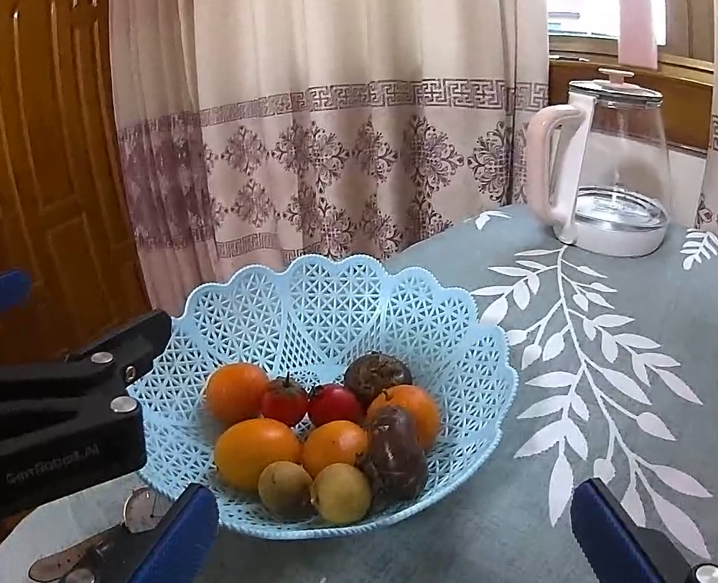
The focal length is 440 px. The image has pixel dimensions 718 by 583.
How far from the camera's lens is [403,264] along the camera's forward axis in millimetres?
421

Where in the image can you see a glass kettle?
(606, 166)

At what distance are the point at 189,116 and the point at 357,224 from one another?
78.0cm

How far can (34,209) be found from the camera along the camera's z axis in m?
1.31

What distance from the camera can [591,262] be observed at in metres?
0.41

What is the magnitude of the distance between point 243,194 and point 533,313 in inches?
41.52

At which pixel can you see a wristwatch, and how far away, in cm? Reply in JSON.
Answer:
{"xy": [144, 507], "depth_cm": 19.3}

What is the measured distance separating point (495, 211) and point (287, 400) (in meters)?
0.43

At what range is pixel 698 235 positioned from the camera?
44.7 centimetres

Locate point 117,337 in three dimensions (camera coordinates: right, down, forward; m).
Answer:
(-0.082, 0.013, 0.134)

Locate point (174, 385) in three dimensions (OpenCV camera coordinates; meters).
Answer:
(-0.113, 0.054, 0.249)

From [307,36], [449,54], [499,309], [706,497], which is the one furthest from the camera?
[307,36]

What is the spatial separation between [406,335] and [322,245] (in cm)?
67.0

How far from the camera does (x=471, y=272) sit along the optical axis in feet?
1.30

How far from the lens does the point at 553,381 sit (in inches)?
10.55

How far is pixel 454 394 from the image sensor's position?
248mm

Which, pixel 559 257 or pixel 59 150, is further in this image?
pixel 59 150

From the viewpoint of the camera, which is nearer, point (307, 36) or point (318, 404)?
point (318, 404)

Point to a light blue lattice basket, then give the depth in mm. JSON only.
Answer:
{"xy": [327, 295], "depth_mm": 319}

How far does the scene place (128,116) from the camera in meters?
1.26
